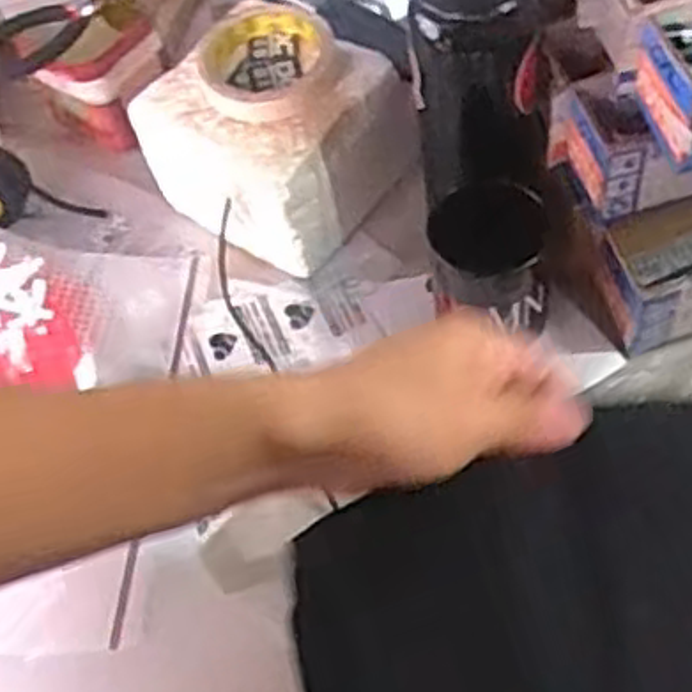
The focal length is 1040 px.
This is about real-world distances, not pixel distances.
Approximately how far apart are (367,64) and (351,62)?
11mm

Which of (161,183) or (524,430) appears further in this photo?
(161,183)

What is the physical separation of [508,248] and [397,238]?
3.78 inches

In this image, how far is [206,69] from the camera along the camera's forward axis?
740 mm

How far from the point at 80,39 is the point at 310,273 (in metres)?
0.25

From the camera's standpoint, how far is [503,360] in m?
0.45

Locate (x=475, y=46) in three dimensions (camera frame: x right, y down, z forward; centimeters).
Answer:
(7.8, -17.8, 61.2)

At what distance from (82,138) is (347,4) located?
27.8cm

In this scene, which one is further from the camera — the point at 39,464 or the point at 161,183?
the point at 161,183

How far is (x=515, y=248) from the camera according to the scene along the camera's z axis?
0.70 m

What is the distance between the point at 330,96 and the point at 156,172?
6.16 inches

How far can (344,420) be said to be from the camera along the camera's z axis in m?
0.41

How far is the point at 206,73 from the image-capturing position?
738mm

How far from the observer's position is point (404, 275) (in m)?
0.76

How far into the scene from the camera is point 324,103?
71.0cm

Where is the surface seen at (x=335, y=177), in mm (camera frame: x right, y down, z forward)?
(-5, -118, 732)

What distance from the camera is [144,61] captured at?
843 mm

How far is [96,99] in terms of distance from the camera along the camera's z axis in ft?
2.75

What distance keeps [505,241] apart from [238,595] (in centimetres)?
28.9

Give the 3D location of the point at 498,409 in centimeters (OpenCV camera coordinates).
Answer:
(6.5, 2.6, 43.4)
